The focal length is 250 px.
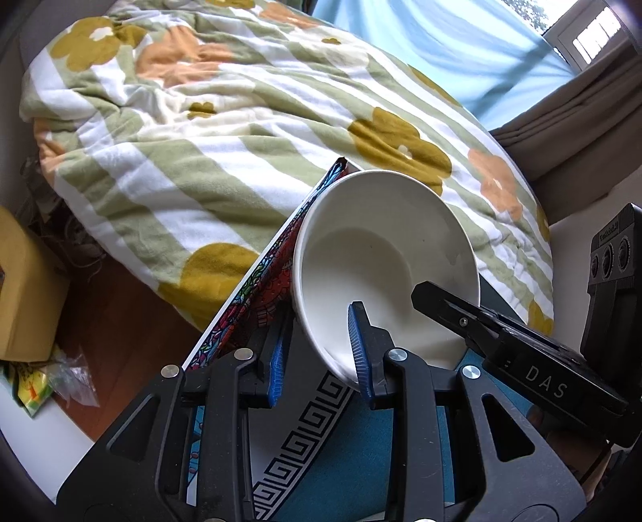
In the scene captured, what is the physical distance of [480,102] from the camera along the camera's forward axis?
89.9 cm

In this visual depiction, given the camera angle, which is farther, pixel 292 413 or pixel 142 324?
pixel 142 324

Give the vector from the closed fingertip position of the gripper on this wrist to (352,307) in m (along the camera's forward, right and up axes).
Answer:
(-0.018, 0.015, 0.006)

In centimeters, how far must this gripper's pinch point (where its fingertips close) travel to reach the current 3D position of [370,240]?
5.7

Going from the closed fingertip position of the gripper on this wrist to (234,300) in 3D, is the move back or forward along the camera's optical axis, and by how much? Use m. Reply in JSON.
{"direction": "back", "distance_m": 0.022}

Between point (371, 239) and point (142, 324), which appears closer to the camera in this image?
point (371, 239)

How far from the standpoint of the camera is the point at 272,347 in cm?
8.2

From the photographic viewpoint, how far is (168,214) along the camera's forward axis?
0.321 meters

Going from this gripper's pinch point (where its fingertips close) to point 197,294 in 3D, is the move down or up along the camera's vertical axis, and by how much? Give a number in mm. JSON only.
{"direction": "down", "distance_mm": 35}

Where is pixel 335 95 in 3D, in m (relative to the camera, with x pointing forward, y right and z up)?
(0.506, 0.031, 0.352)

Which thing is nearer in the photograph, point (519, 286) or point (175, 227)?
point (175, 227)

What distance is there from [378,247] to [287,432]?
0.447ft

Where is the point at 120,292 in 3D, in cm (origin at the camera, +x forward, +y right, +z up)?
(66.0, -72.0, -16.7)

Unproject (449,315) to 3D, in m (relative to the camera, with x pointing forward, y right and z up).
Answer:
(0.117, 0.069, -0.038)

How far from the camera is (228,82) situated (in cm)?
42.5

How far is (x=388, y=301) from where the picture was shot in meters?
0.158

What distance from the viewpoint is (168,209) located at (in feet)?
1.049

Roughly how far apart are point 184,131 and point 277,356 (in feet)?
1.455

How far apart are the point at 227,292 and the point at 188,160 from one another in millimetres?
211

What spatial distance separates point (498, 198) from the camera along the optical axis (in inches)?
24.86

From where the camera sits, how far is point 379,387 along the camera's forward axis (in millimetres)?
66

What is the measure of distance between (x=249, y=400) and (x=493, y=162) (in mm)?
939

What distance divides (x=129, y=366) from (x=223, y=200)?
0.753 metres

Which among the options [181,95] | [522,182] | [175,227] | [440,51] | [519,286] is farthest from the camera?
[440,51]

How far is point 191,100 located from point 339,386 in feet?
1.796

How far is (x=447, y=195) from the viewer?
524 millimetres

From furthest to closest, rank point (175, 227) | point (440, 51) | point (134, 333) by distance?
point (440, 51)
point (134, 333)
point (175, 227)
